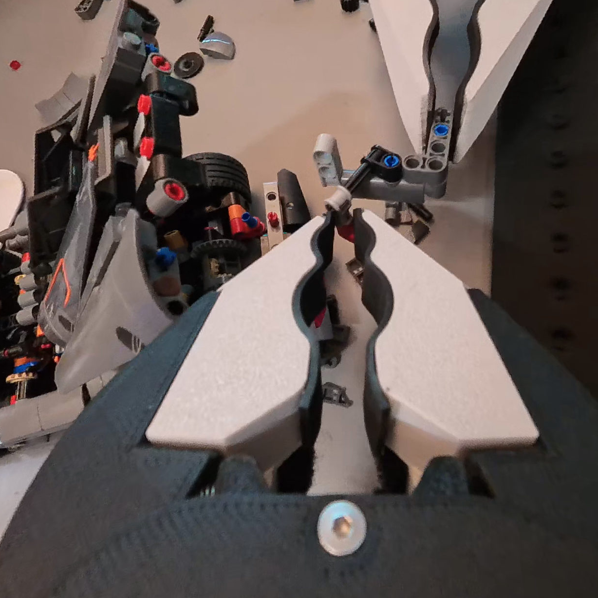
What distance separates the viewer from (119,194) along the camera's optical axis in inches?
5.26

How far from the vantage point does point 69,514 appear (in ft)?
0.203

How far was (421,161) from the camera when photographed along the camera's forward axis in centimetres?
13.5

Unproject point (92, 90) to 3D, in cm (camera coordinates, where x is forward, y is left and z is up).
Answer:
(13.8, 7.0, 7.3)

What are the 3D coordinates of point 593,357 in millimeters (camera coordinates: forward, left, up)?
(147, -119, -23)

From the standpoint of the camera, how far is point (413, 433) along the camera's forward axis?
0.223 ft

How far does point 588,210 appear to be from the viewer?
15.8cm

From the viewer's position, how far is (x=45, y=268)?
0.158 m

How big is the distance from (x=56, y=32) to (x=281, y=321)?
16.42 inches

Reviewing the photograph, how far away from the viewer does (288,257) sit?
10.7cm

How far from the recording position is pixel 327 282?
21.5 cm

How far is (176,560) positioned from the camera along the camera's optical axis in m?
0.052

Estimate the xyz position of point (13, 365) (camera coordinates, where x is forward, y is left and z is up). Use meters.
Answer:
(0.230, 0.145, -0.032)
